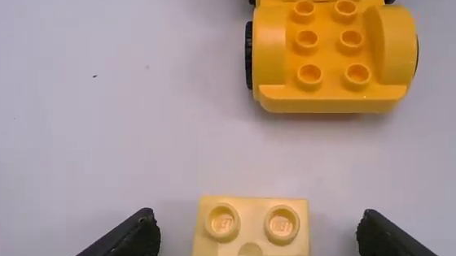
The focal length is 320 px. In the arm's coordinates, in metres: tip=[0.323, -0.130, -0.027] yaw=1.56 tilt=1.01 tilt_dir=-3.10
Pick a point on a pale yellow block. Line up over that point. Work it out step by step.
Pale yellow block: pixel (253, 255)
Spot straight below the gripper: (256, 227)
Offset right in the image: about 0.000 m
Offset up in the image: about -0.009 m
Image right, in the arm's axes = (cos(yaw), sin(yaw)) = (cos(1.56), sin(1.56)) = (0.011, 1.000)
Image up, in the arm's axes = (-sin(yaw), cos(yaw)) = (-1.000, 0.011)
Move = offset right * image right + offset up * image up = 0.000 * (0.011, 1.000) + (-0.009) * (-1.000, 0.011) = (0.009, 0.000) m
Target = tip + move = (0.323, -0.130) + (0.009, 0.000) = (0.332, -0.130) m
Distance to move = sqrt(0.009^2 + 0.000^2) = 0.009 m
Already lined up (within 0.02 m)? 0.009 < 0.02, so yes
